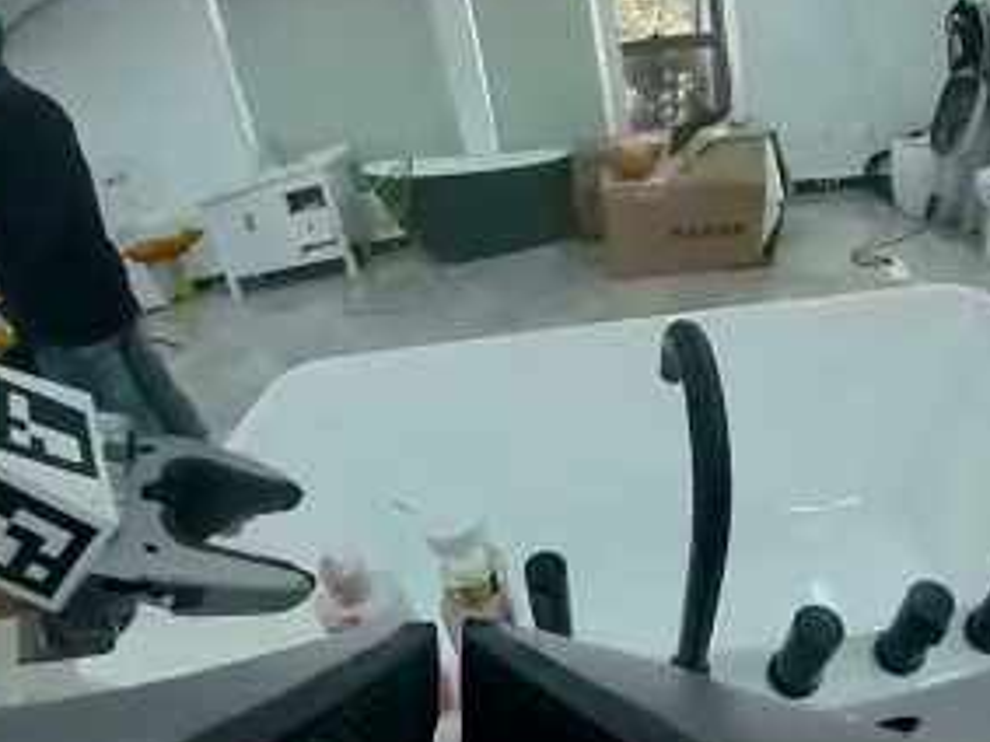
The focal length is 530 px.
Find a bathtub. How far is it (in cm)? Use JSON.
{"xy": [481, 208], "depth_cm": 302.8}
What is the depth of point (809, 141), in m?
3.11
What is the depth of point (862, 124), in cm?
296.6
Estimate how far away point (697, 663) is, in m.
0.36
